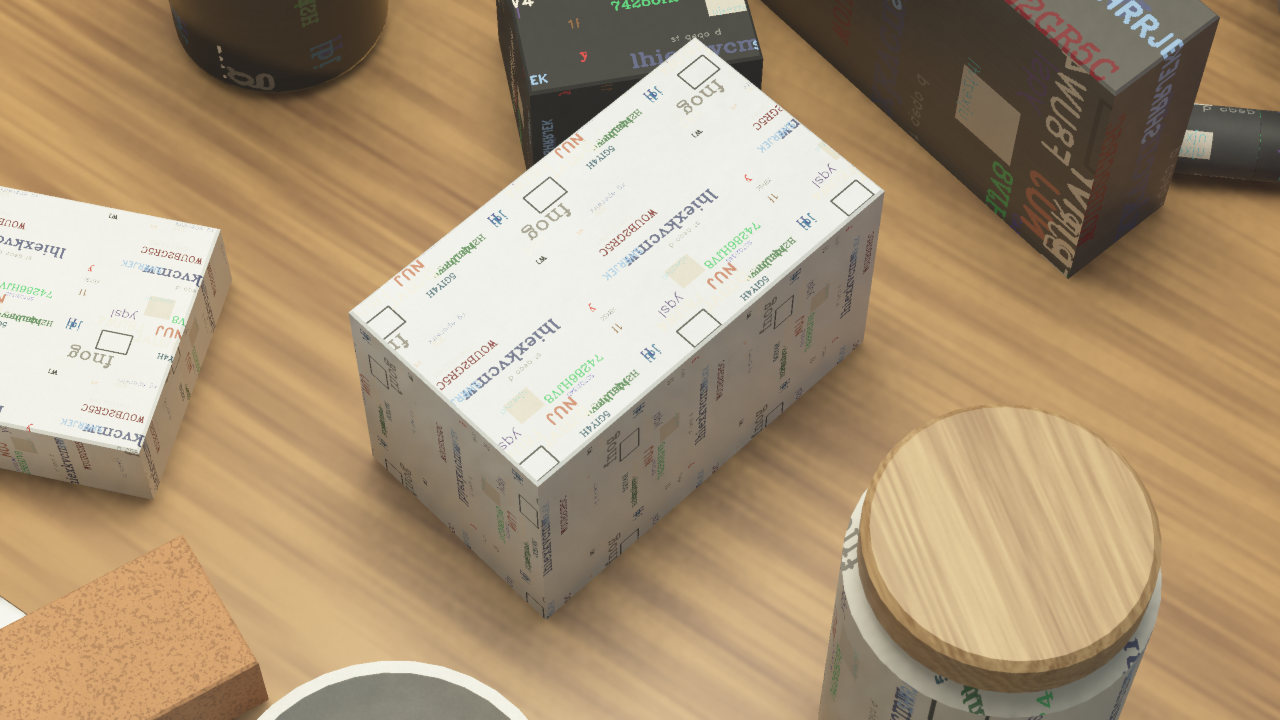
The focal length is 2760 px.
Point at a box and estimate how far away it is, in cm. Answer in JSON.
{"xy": [617, 323], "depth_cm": 70.5}
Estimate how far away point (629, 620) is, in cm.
74.9
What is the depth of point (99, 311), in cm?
76.5
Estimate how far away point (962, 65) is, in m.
0.780
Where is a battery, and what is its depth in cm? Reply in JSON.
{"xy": [1231, 143], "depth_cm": 80.7}
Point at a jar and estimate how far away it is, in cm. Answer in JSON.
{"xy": [994, 575], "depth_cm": 61.9}
